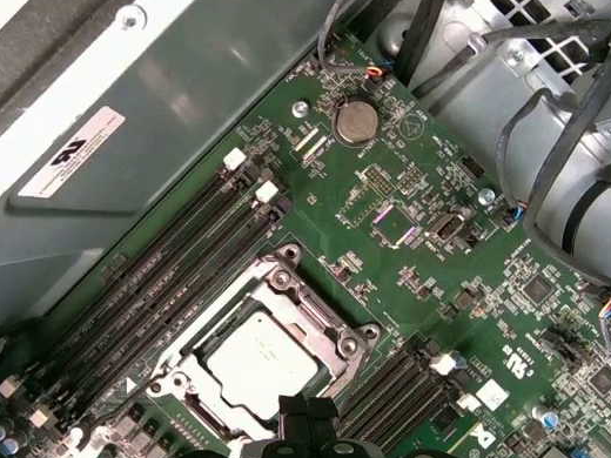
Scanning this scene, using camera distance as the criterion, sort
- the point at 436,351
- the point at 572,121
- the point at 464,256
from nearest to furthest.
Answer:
the point at 572,121 < the point at 436,351 < the point at 464,256

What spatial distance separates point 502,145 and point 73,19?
0.559 ft

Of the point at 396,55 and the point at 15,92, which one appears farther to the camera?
the point at 396,55

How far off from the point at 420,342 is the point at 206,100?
0.15 m

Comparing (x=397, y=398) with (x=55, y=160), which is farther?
(x=397, y=398)

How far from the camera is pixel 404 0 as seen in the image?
24.3 centimetres

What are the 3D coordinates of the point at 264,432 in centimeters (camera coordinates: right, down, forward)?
(-2.0, 9.8, 22.1)

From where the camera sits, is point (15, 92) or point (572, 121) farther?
point (572, 121)

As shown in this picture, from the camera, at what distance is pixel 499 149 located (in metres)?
0.20

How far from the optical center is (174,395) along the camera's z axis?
22.1cm

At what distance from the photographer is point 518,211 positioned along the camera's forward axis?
0.698ft

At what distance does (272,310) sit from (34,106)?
161mm

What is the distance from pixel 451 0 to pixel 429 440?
226 mm

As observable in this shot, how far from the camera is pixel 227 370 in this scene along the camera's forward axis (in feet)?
0.72

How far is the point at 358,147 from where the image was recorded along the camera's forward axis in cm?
22.8

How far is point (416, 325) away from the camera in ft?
0.76

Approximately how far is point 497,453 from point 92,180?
230mm

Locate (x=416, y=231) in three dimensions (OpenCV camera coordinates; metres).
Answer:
(0.054, 0.002, 0.232)

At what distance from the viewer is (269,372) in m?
0.22

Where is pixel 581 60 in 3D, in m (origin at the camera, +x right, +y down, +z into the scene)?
(0.128, -0.078, 0.222)

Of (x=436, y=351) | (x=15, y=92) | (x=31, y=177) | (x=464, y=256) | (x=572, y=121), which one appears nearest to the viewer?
(x=15, y=92)

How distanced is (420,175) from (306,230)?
6.2 centimetres

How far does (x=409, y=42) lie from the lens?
0.24 meters
